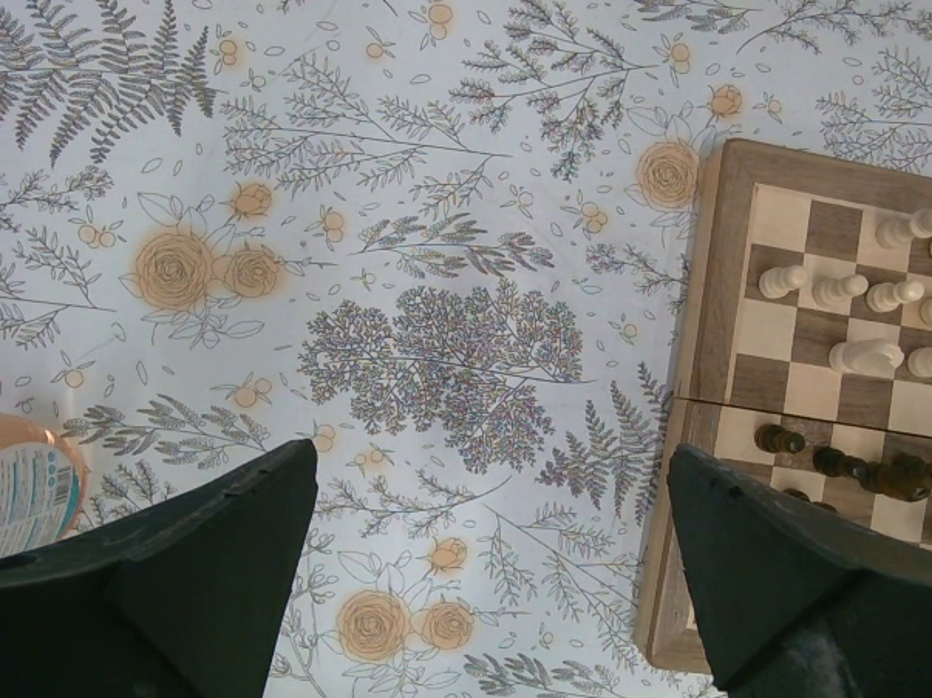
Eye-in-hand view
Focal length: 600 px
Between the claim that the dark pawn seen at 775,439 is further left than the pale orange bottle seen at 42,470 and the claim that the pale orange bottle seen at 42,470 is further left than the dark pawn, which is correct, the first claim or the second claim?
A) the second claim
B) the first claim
A
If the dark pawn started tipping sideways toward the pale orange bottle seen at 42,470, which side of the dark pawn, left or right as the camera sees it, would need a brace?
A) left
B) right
A
